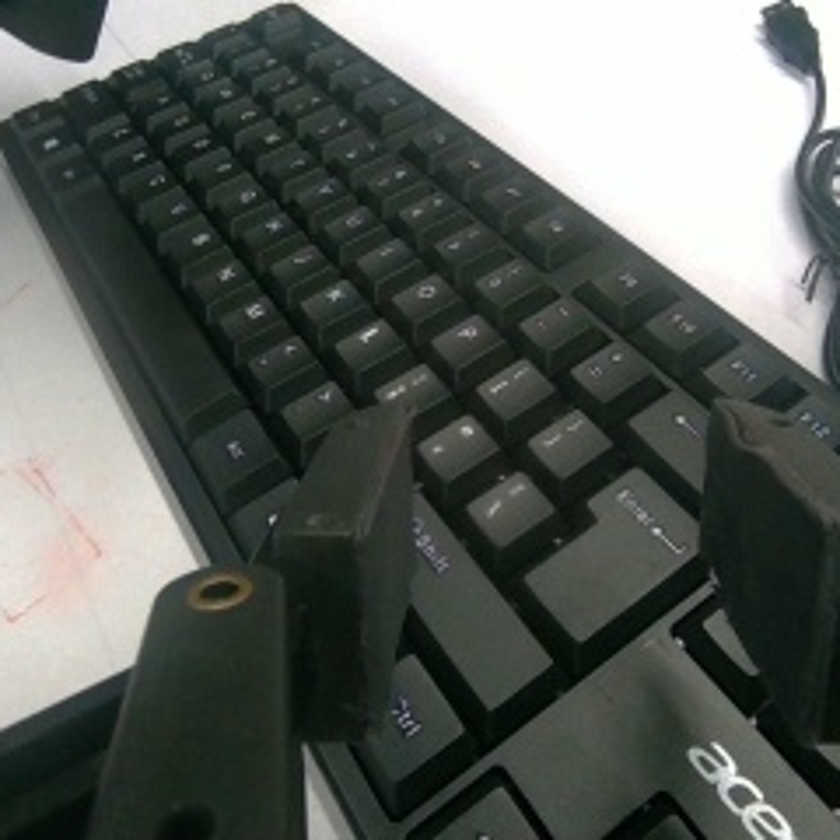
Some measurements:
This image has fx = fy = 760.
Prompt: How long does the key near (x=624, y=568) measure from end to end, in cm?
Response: 3.5

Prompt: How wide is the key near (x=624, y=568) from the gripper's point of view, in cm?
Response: 2.0

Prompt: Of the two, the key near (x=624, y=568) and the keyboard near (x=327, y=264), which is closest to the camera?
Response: key

